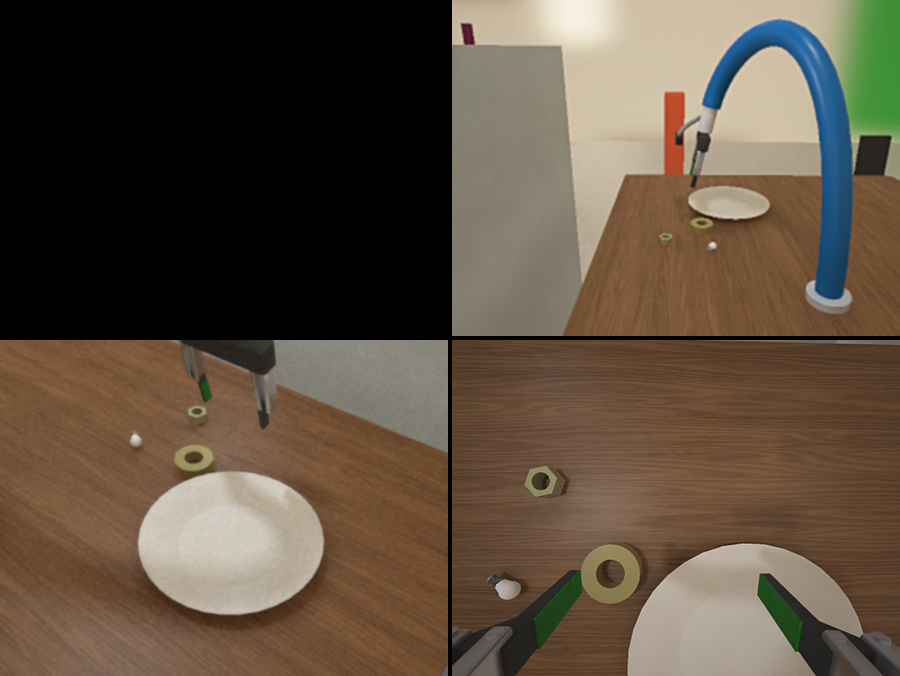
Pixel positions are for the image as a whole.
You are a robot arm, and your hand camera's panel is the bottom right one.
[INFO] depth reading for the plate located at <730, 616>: 9 inches
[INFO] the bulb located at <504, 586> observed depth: 9 inches
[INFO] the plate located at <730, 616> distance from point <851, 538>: 7 inches
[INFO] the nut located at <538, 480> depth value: 9 inches
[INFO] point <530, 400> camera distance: 9 inches
